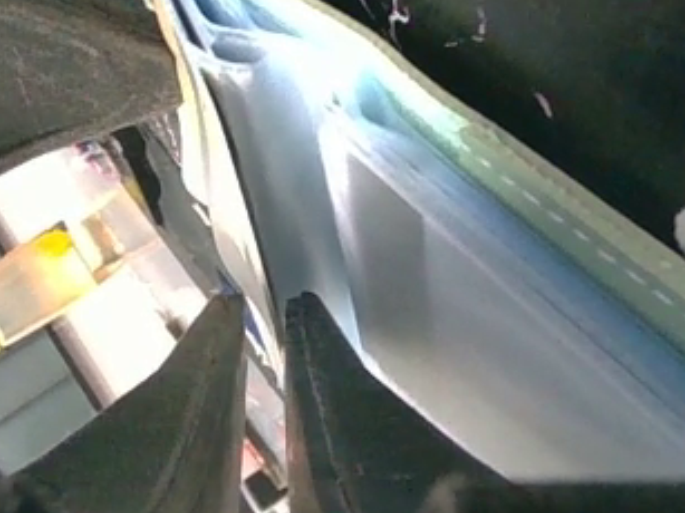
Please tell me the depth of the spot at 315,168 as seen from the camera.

Approximately 0.122 m.

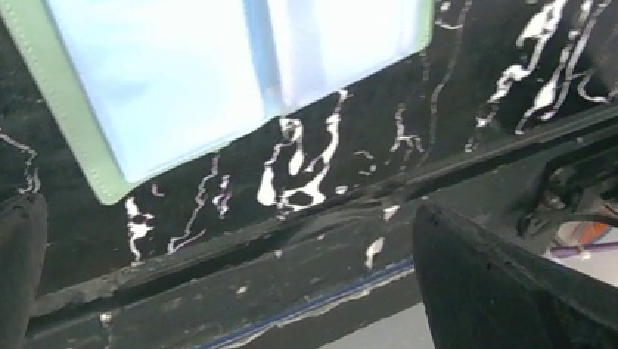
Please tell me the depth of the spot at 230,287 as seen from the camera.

Approximately 0.351 m.

